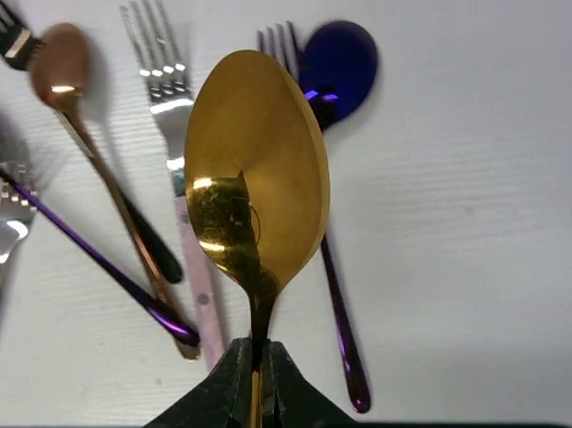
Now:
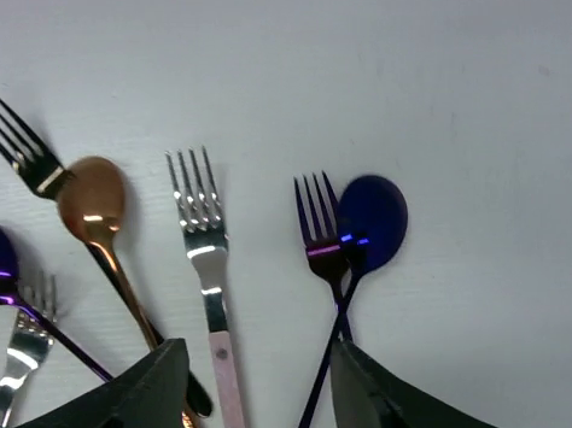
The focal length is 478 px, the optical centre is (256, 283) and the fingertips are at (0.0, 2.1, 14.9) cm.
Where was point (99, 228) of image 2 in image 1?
[68, 97]
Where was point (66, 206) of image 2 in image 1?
[38, 77]
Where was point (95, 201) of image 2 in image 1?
[65, 71]
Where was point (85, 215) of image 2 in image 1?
[55, 85]
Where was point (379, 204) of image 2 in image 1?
[347, 52]
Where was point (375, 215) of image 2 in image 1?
[343, 64]
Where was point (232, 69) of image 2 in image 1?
out of view
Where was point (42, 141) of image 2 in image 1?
[13, 10]
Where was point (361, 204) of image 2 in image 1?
[328, 53]
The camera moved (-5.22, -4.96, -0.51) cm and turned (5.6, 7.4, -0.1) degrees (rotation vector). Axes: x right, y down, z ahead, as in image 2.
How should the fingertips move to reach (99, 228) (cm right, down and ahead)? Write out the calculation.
Same point in image 1: (68, 97)
Lens distortion: small
Corrected for the turn = (68, 97) rotated by (-5.6, -7.4, 0.1) degrees = (1, 139)
Disparity in x = 1 - 99 = -98 px
Pixels from centre = 1 - 256 = -255 px
Depth = (focal length * move right - pixels from centre * move ahead) / disparity = (478 * (-5.22) - (-255) * (-0.51)) / (-98) = (-2495.16 - 130.05) / (-98) = -2625.21 / (-98) = 26.8 cm
Right of the camera = (x - centre x) * depth / focal length = (99 - 256) * 26.8 / 478 = -8.8 cm
Down from the camera = (y - centre y) * depth / focal length = (228 - 283) * 26.8 / 478 = -3.1 cm
From the fingertips = (right, down, depth) - fingertips = (-8.8, -3.1, 26.8) - (0.0, 2.1, 14.9) = (-8.8, -5.2, 11.9) cm
Would closing now pinch that exact spot? no
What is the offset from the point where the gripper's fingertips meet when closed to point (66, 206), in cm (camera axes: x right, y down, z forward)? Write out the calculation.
Same point in image 1: (38, 77)
Lens distortion: small
Corrected for the turn = (38, 77) rotated by (-5.6, -7.4, 0.1) degrees = (-31, 118)
Disparity in x = -31 - 66 = -97 px
Pixels from centre = -31 - 256 = -287 px
Depth = (focal length * move right - pixels from centre * move ahead) / disparity = (478 * (-5.22) - (-287) * (-0.51)) / (-97) = (-2495.16 - 146.37) / (-97) = -2641.53 / (-97) = 27.2 cm
Right of the camera = (x - centre x) * depth / focal length = (66 - 256) * 27.2 / 478 = -10.8 cm
Down from the camera = (y - centre y) * depth / focal length = (206 - 283) * 27.2 / 478 = -4.4 cm
From the fingertips = (right, down, depth) - fingertips = (-10.8, -4.4, 27.2) - (0.0, 2.1, 14.9) = (-10.8, -6.5, 12.3) cm
Would closing now pinch that exact spot? no
